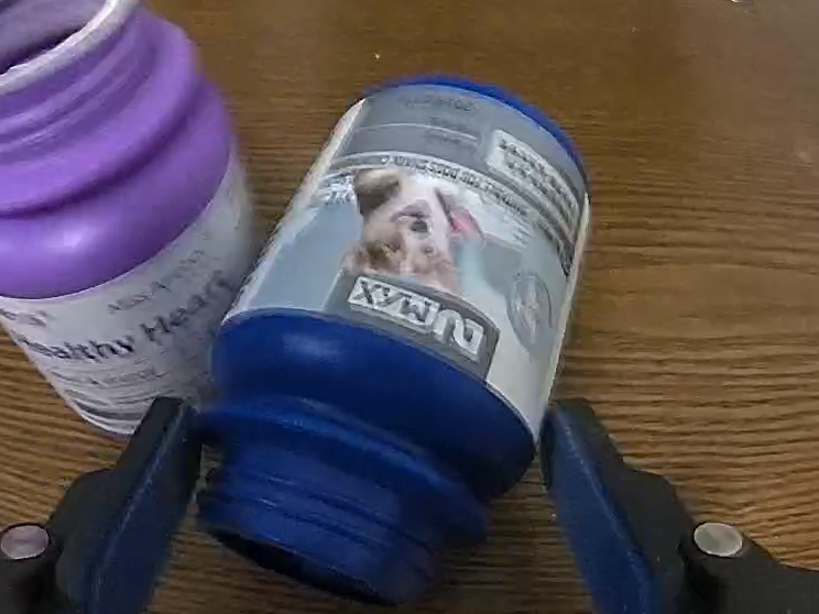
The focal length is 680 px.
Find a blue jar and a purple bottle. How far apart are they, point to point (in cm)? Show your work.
Blue jar: at (383, 364), depth: about 9.7 cm
Purple bottle: at (78, 161), depth: about 9.6 cm
Difference across the image: about 5.5 cm
Depth difference = 9.7 - 9.6 = 0.1 cm
Total distance = sqrt(difference across the image^2 + depth difference^2) = sqrt(5.5^2 + 0.1^2) = 5.5 cm
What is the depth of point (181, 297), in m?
0.12
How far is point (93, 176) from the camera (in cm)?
9.7
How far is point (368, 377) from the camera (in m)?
0.10
